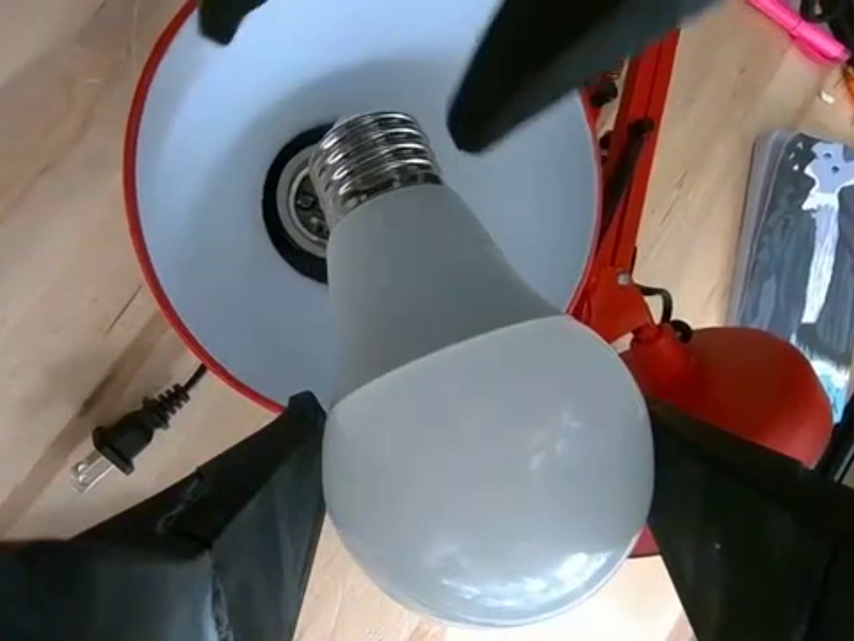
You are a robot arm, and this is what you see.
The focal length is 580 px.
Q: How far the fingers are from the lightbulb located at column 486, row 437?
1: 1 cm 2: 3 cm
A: 2
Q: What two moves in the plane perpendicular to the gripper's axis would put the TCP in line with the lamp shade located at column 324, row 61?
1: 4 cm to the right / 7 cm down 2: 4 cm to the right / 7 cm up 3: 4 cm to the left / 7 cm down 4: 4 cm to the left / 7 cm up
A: 4
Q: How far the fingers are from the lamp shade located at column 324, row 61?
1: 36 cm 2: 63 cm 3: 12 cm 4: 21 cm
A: 3
